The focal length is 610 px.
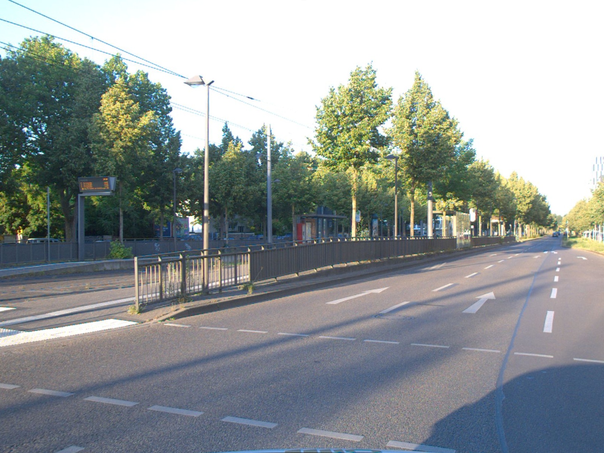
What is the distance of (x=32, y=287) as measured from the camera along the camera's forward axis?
1661 centimetres

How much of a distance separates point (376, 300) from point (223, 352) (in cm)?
669

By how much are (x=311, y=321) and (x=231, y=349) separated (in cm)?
294

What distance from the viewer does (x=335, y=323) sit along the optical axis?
34.6 ft

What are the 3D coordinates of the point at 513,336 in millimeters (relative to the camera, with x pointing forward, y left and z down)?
(9441, -3279, 1619)

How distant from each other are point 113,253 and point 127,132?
17.3 ft

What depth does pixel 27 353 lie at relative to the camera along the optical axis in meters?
7.80

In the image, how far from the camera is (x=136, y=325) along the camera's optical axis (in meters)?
10.0

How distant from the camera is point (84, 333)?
9.39 m

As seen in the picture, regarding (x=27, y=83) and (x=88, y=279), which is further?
(x=27, y=83)

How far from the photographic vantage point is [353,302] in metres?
13.6

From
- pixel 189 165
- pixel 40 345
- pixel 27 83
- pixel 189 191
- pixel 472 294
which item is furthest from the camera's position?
pixel 189 165

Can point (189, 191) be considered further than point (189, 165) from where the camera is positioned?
No

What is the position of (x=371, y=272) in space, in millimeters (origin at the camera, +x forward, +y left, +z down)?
(21734, -2477, 1563)

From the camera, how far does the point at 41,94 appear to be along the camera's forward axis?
42953mm

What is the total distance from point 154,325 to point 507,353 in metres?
5.62

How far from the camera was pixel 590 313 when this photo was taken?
12.4 m

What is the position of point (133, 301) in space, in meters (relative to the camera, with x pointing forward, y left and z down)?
(12.36, 3.41, 1.46)

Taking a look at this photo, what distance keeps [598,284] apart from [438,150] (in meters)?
14.0

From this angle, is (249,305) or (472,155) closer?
(249,305)

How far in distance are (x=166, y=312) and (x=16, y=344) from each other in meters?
3.01

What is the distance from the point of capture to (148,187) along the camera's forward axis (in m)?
54.2

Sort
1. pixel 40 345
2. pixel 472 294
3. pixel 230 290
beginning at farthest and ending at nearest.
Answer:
pixel 472 294 > pixel 230 290 > pixel 40 345
